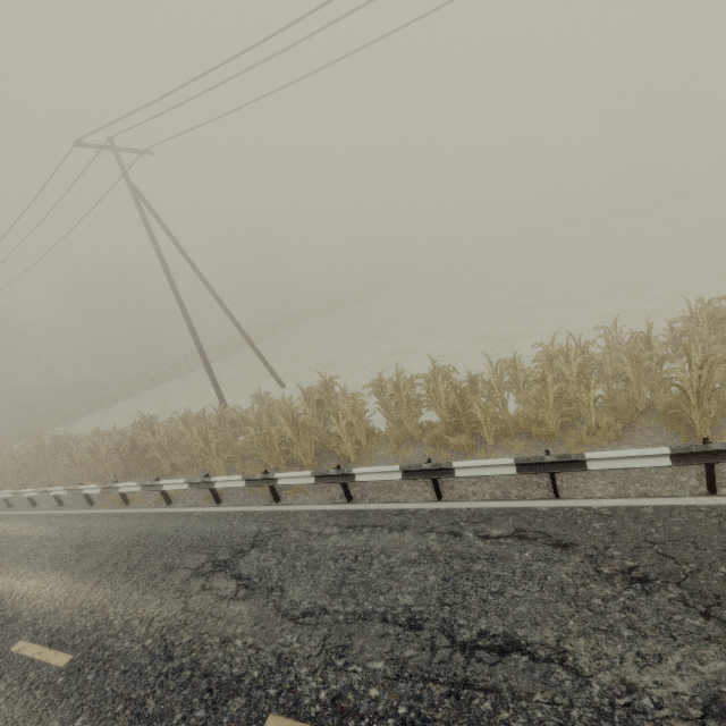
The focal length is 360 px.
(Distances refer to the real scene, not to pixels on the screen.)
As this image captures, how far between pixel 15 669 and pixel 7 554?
610 centimetres

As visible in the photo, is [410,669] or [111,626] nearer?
[410,669]

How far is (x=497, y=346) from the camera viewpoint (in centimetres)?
1653

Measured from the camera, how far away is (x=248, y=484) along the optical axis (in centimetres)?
847

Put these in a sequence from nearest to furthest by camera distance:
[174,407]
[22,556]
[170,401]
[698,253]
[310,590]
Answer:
1. [310,590]
2. [22,556]
3. [698,253]
4. [174,407]
5. [170,401]

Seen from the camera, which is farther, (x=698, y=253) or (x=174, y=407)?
(x=174, y=407)

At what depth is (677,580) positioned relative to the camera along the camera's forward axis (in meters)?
4.12

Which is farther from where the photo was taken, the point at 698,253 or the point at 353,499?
the point at 698,253

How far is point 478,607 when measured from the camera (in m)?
4.54

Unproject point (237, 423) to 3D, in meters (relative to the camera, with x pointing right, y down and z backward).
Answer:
(-4.80, 2.32, -13.90)

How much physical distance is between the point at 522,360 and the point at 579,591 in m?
10.6

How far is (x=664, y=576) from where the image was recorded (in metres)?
4.21

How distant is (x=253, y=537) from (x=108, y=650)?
265 cm

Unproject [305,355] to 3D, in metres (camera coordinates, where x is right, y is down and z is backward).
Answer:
(-4.61, -0.59, -29.23)

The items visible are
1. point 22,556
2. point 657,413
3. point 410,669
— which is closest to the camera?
point 410,669

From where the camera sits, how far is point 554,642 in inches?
154

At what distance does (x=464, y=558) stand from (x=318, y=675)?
2.41 m

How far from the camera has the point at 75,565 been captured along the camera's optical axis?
8.52m

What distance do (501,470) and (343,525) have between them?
3.12 m

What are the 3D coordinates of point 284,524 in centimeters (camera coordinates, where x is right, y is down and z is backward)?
(-164, 336, -755)
